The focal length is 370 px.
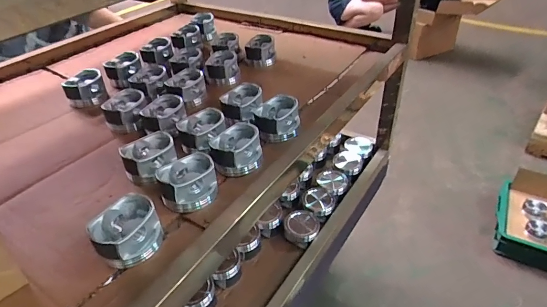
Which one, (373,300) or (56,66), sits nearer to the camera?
(56,66)

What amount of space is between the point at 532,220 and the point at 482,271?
0.264 meters

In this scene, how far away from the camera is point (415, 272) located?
52.18 inches

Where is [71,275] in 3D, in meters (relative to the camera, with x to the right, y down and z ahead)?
(-0.230, 0.140, 0.419)

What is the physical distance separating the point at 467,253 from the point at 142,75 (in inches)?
49.84

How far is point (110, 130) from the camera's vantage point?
2.167 ft

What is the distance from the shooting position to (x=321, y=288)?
47.15 inches

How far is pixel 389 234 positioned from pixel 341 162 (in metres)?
0.614

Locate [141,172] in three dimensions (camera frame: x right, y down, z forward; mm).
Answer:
(-189, 27, 524)

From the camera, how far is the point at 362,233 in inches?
55.04

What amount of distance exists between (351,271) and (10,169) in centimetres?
105.8

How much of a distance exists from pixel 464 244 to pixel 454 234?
0.157 feet

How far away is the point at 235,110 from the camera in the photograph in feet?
2.104

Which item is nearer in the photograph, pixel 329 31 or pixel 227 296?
pixel 227 296

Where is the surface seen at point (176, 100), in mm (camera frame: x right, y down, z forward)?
(-168, -93, 638)

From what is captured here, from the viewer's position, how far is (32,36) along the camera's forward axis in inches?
43.43

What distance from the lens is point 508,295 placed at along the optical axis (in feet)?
4.039

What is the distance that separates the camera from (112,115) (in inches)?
24.99

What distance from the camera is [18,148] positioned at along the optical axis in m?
0.606

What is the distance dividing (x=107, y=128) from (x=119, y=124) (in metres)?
0.044

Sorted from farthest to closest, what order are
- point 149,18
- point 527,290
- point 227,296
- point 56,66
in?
point 527,290
point 149,18
point 56,66
point 227,296

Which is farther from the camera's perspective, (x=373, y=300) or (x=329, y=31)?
(x=373, y=300)

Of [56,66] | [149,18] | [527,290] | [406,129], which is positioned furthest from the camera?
[406,129]
